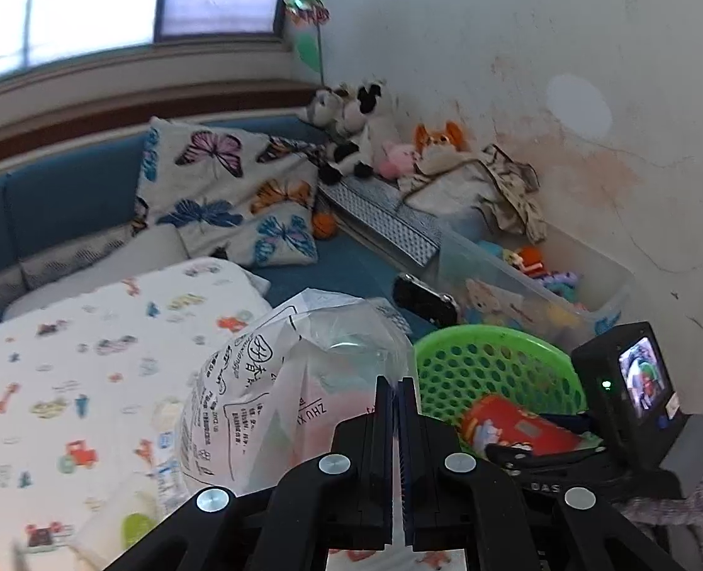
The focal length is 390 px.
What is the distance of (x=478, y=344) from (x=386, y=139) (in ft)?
3.09

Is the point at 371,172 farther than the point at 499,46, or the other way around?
the point at 371,172

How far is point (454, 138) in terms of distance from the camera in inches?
43.48

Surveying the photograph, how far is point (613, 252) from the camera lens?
0.79 m

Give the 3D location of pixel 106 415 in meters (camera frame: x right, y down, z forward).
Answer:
(-0.248, 0.126, 0.315)

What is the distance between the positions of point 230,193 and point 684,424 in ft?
3.79

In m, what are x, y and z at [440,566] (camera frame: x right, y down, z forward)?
(0.063, 0.215, 0.233)

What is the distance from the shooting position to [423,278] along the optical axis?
1029 millimetres

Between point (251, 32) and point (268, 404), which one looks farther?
point (251, 32)

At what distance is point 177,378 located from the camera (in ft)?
1.22

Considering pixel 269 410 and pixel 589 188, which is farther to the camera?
pixel 589 188

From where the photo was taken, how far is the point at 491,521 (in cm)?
5.8

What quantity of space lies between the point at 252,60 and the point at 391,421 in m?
2.05

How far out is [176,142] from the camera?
1008 millimetres

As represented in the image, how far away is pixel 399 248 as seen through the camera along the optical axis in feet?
3.53

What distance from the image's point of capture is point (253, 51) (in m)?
1.67

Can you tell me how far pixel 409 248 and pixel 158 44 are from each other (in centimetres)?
154.8
